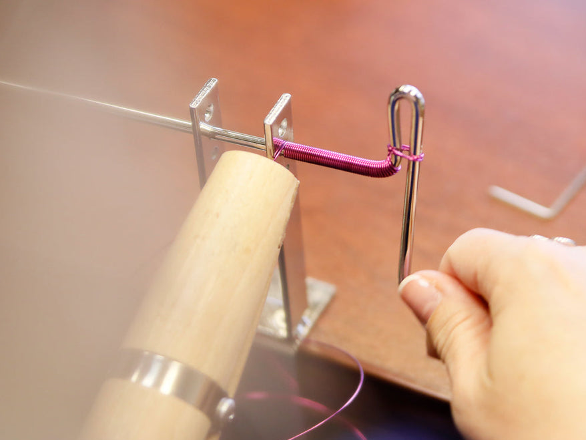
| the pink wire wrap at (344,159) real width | 0.5 cm |
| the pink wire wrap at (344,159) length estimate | 4.7 cm |
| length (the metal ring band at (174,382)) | 3.5 cm |
